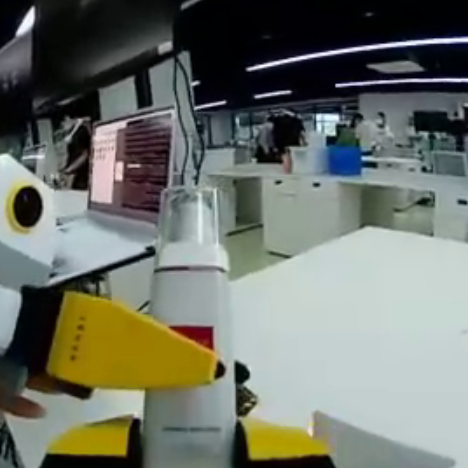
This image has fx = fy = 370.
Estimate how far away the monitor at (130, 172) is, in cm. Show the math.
True size ≈ 21.5 cm
Edge pixels: (125, 217), (137, 113)
Size in the image = √((137 - 125)² + (217 - 113)²) = 105 px
Distance = focal length · true size / size in the image = 370 · 21.5 / 105 = 75.8 cm
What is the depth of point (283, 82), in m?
4.832
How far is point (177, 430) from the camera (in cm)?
10.0
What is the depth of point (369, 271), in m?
0.754
